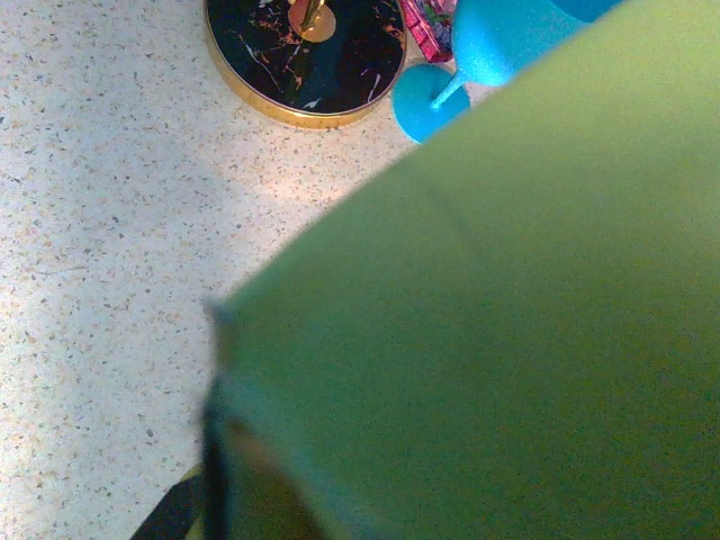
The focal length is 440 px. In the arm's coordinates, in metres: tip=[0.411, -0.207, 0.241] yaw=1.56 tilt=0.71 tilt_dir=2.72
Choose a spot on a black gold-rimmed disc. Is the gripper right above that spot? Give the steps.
Black gold-rimmed disc: pixel (304, 56)
Spot straight below the gripper: (262, 369)
Error right in the picture ≈ 0.018 m
Error up in the picture ≈ 0.225 m
Picture right, in the arm's axes = (cos(yaw), sin(yaw)) = (cos(1.56), sin(1.56)) = (0.011, 1.000)
Picture up, in the arm's axes = (-sin(yaw), cos(yaw)) = (-1.000, 0.011)
Move = error right × picture right + error up × picture up = 0.018 × (0.011, 1.000) + 0.225 × (-1.000, 0.011) = (-0.225, 0.020) m
Goal = tip + move = (0.411, -0.207) + (-0.225, 0.020) = (0.186, -0.187) m
Length of the move = √((-0.225)² + 0.020²) = 0.226 m
Lined up (within 0.02 m)? 0.226 ≥ 0.02, so no
